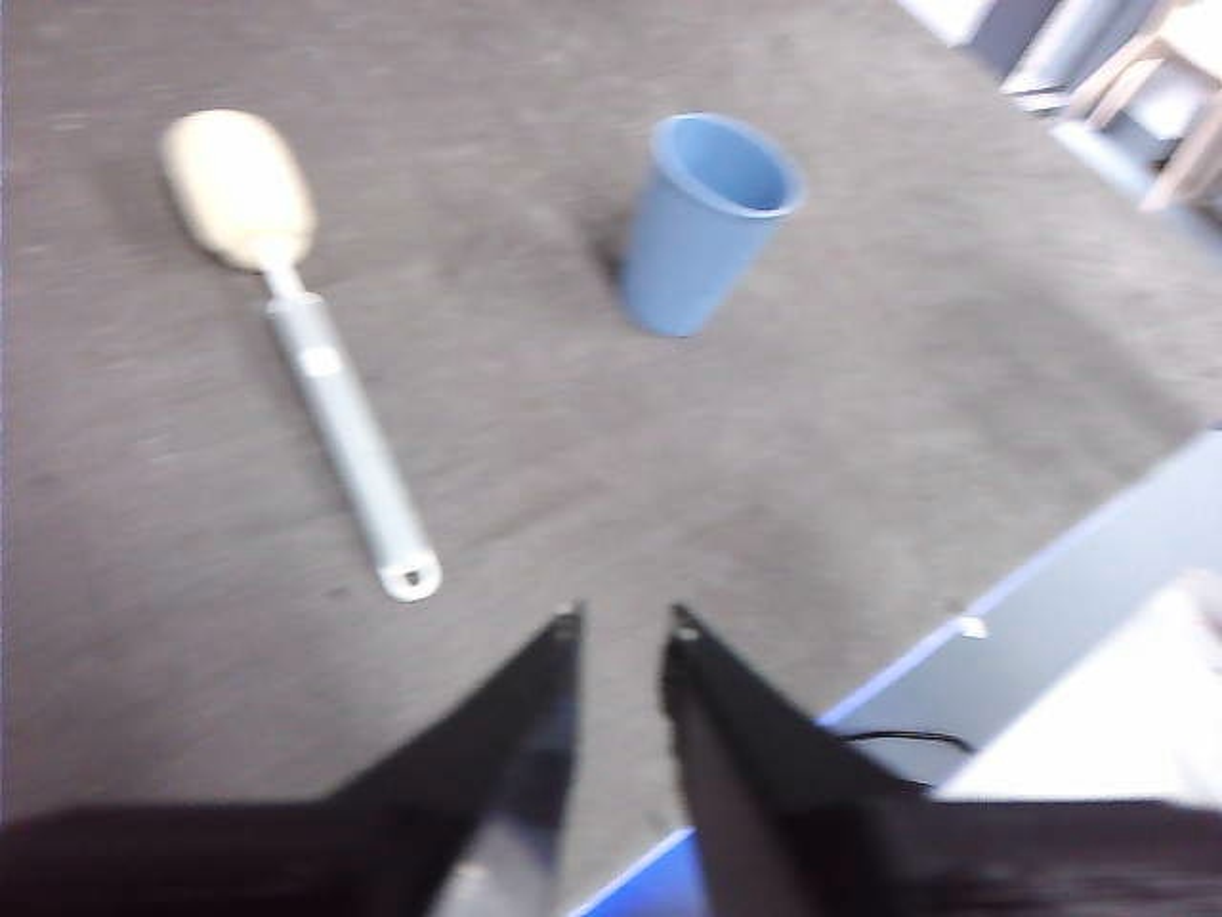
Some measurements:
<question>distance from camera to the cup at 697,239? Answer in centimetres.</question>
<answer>45.6 cm</answer>
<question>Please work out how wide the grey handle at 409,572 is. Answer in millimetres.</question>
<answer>24 mm</answer>
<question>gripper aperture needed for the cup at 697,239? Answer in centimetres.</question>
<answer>7.2 cm</answer>
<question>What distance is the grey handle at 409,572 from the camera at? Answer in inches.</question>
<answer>14.6 in</answer>
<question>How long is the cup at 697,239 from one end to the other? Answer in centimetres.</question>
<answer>12.2 cm</answer>
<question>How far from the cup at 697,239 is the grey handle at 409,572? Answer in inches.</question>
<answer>8.9 in</answer>
